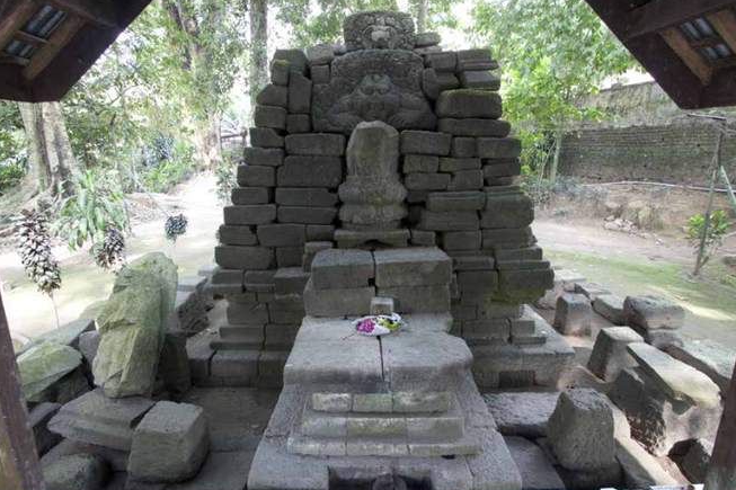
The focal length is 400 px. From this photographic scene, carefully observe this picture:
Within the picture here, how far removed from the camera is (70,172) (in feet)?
30.7

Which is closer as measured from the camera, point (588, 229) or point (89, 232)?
point (89, 232)

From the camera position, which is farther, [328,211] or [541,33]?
[541,33]

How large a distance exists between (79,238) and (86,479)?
5.88 meters

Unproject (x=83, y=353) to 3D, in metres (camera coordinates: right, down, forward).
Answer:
(-2.66, 1.02, 3.73)

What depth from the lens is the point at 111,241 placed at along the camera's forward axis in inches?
193

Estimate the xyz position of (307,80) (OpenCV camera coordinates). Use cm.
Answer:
(-59, -158, 395)

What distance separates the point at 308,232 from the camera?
3984 mm

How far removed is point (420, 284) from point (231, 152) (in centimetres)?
1098

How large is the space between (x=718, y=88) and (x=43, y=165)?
1188 cm

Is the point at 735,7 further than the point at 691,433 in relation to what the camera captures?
No

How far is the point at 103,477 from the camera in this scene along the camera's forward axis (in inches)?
106

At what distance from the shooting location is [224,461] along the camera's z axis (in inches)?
111

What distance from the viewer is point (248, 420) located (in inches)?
139

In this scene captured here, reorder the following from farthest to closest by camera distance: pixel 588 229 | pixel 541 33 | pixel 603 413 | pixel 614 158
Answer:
pixel 614 158 → pixel 588 229 → pixel 541 33 → pixel 603 413

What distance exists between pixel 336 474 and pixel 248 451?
3.23ft

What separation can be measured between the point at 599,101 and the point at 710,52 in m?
16.4

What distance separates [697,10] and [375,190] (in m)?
2.36

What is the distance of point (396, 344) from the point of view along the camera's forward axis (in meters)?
2.59

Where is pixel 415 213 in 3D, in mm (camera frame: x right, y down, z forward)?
(468, -309, 4024)

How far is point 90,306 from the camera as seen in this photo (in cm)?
523

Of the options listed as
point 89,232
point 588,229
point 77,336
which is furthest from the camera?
point 588,229

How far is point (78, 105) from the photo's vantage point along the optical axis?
9.61 meters
